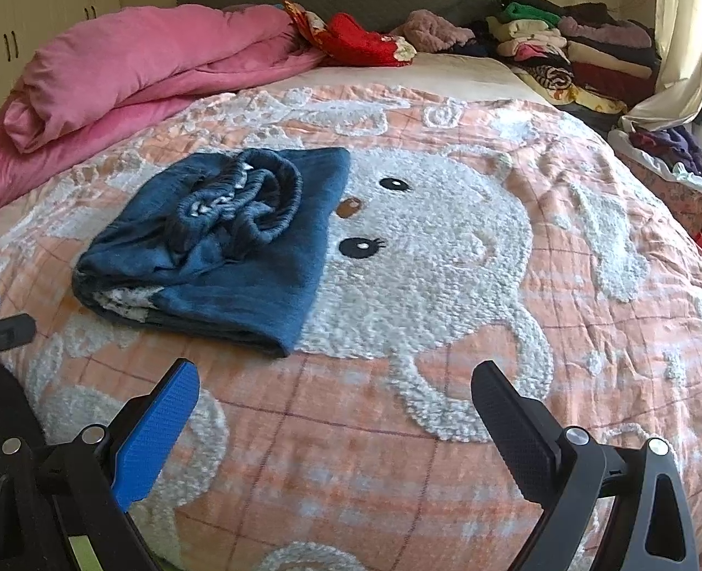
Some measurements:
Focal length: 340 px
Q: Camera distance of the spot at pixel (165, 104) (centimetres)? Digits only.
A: 61.9
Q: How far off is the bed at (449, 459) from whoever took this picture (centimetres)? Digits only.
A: 14.8
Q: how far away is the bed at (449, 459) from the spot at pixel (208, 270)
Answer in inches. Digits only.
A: 7.7
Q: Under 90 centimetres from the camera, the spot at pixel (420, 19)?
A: No
